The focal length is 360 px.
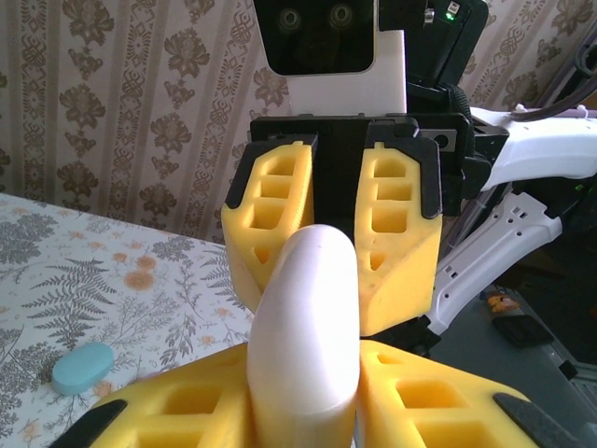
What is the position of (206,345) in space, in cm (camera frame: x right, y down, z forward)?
(-12.7, 16.2, 48.5)

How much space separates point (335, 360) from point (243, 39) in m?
0.59

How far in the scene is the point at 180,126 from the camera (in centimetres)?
61.6

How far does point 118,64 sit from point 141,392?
621mm

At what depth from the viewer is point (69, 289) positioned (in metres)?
0.48

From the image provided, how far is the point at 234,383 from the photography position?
0.07 m

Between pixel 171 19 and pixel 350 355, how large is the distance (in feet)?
1.98

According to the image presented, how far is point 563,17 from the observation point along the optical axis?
0.59m

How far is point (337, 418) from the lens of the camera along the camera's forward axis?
2.48 inches

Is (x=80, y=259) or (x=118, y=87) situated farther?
(x=118, y=87)

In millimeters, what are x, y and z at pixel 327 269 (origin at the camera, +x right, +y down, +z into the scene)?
(5, 9, 76)

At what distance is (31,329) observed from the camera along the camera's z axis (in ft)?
1.37

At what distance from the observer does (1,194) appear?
1.895 feet

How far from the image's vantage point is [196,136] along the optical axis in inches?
24.75

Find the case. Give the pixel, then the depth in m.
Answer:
(303, 327), 0.064 m

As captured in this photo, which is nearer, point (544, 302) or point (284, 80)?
point (284, 80)

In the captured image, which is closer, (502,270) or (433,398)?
(433,398)

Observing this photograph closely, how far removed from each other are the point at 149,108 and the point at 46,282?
306mm
